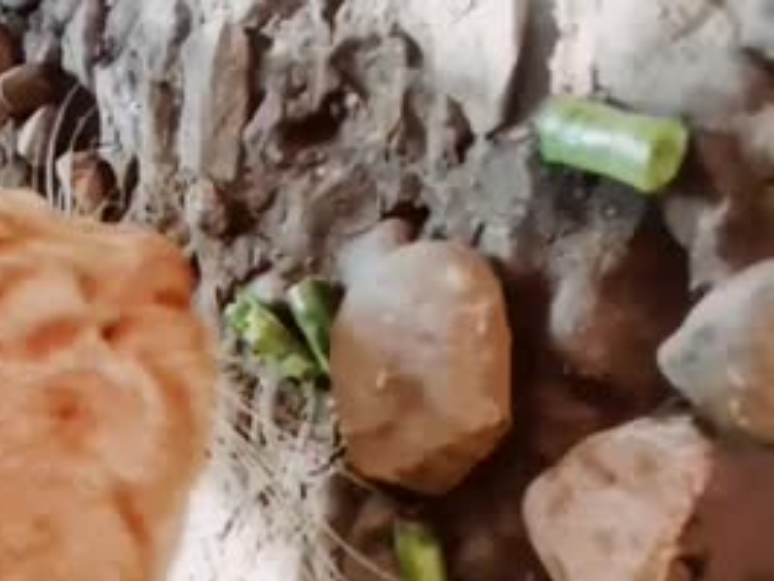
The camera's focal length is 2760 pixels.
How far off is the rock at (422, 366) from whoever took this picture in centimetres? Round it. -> Roughly 68 cm.
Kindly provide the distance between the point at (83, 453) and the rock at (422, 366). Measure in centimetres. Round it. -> Roughly 9 cm.
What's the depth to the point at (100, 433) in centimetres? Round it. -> Roughly 65 cm.
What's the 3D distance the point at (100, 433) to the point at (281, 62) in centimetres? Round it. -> Roughly 14 cm.
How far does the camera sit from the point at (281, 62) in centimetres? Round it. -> Roughly 73 cm.
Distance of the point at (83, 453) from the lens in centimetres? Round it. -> Roughly 65 cm.
